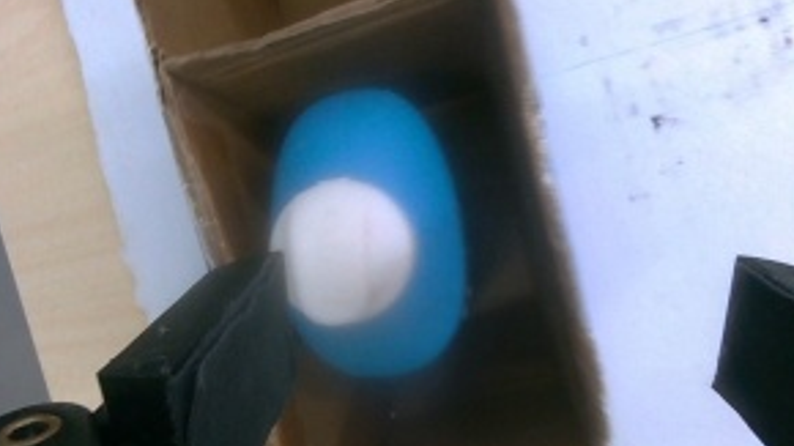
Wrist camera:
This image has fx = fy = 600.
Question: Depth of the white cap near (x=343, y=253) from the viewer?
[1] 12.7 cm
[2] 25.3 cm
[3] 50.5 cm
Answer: [1]

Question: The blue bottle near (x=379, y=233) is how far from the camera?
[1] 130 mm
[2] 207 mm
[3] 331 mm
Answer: [1]

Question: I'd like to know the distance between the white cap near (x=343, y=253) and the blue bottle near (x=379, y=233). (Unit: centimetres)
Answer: 0.9 cm

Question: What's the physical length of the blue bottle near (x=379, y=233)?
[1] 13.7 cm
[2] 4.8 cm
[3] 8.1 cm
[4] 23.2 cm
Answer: [3]

